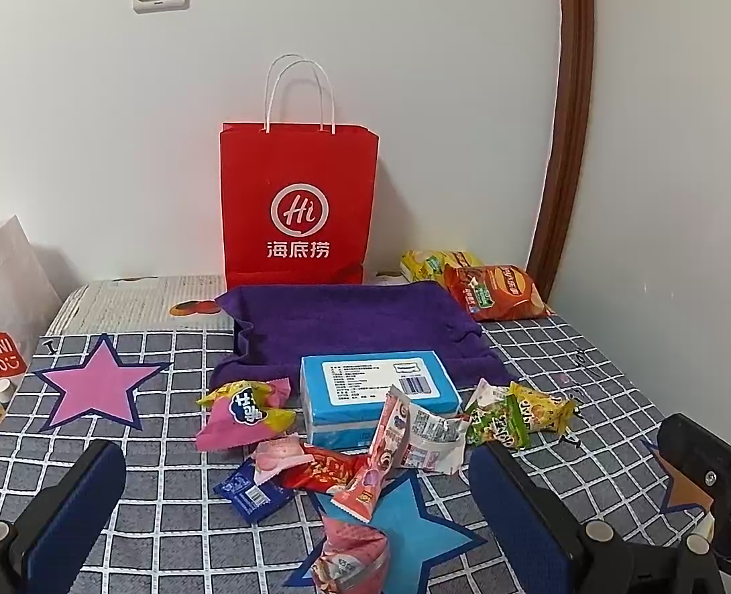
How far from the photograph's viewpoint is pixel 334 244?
0.634 meters

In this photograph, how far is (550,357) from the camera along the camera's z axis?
604mm

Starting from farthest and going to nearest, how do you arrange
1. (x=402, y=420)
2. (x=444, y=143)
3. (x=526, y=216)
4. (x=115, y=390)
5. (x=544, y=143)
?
1. (x=526, y=216)
2. (x=544, y=143)
3. (x=444, y=143)
4. (x=115, y=390)
5. (x=402, y=420)

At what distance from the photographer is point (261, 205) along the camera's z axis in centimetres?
57.1

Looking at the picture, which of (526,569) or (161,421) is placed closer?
(526,569)

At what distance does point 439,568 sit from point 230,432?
22.3cm

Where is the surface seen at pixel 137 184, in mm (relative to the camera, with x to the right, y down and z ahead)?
(-373, -197, 593)

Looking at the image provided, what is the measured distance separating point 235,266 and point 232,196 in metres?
0.116

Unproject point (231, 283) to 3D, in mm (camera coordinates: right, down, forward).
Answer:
(-211, -22, 624)

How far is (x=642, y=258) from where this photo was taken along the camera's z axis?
2.168 ft

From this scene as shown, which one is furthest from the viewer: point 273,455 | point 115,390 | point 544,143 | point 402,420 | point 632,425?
point 544,143

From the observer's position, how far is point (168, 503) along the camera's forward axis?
0.303 m

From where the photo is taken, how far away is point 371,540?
257 mm

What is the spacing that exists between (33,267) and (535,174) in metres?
1.001

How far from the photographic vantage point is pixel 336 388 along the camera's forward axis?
39.7 cm

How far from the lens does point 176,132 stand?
578 millimetres

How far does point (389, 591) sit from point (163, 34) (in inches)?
29.99

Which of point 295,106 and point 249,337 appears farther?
point 295,106

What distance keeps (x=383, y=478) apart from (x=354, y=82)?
23.63 inches

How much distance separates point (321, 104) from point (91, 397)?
1.846 ft

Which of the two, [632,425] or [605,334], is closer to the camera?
[632,425]

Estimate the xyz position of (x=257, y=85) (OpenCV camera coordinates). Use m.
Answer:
(-0.160, -0.345, 0.586)

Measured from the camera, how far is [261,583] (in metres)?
0.250
